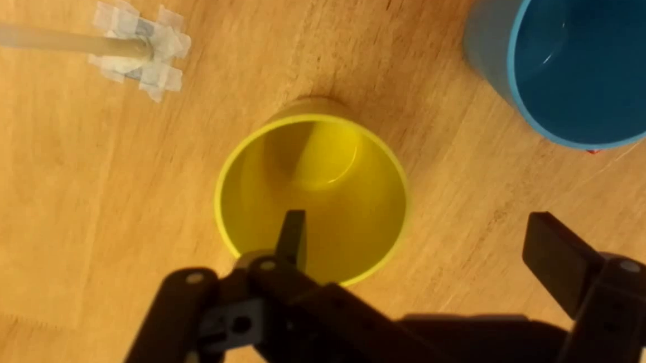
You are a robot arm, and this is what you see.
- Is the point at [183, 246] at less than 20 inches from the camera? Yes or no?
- Yes.
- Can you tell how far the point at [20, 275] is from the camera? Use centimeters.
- 27.6 centimeters.
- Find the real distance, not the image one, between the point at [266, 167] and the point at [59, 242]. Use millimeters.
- 147 millimeters.
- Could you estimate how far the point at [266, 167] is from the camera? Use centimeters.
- 22.9 centimeters.
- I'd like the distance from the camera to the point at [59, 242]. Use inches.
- 10.5 inches.
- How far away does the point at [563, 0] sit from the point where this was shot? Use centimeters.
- 20.5 centimeters.
